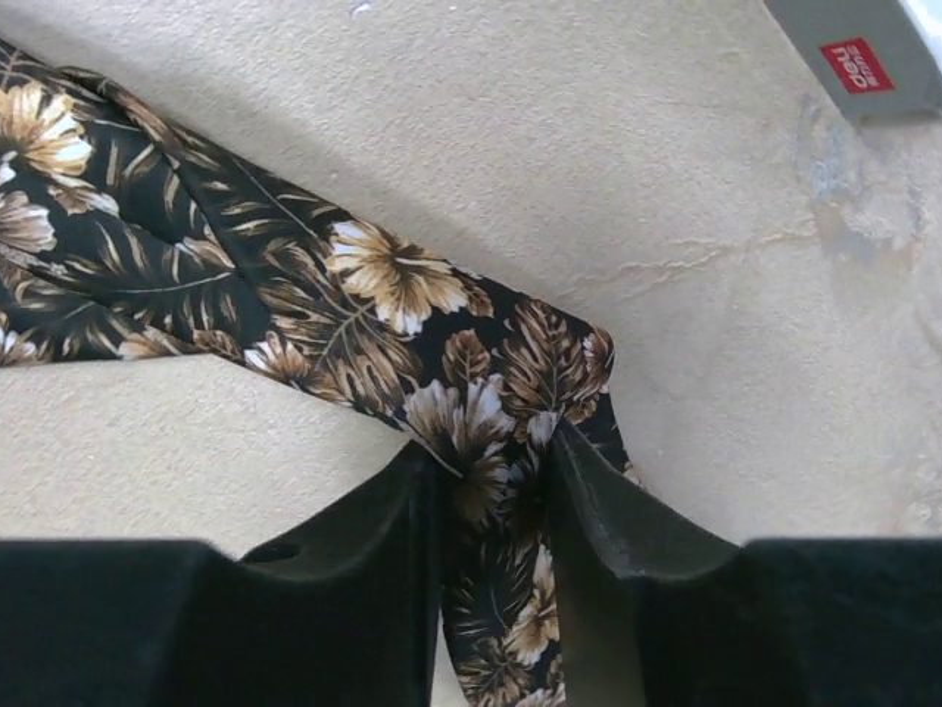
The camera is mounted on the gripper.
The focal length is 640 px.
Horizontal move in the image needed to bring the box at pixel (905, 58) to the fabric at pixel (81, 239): left.
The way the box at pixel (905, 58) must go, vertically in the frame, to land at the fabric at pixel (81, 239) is down.
